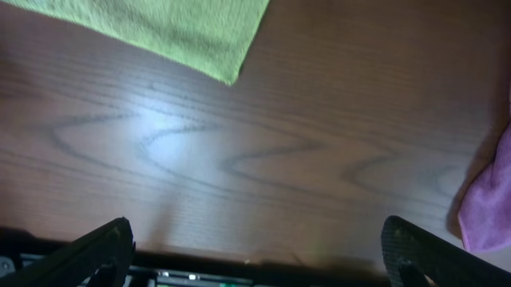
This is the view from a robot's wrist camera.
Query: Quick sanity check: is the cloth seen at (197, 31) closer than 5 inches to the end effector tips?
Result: no
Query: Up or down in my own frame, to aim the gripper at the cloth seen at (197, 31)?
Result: up
